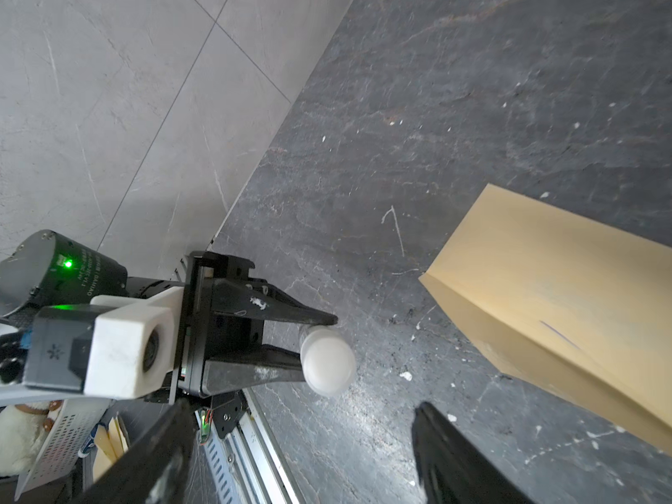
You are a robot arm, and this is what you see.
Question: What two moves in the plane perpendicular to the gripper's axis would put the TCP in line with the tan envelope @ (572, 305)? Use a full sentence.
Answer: To center the tan envelope @ (572, 305) on the tool axis, the gripper moves 22.9 cm to the right and 5.7 cm down.

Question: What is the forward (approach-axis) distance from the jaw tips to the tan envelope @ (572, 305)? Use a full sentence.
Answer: The remaining forward travel before the fingers are even with the tan envelope @ (572, 305) is 12.9 cm.

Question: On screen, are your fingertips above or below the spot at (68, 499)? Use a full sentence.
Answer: The fingertips appear above the spot at (68, 499) in the 2D image.

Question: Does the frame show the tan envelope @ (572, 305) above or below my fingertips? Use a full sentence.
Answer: In the frame, the tan envelope @ (572, 305) is above the fingertips.

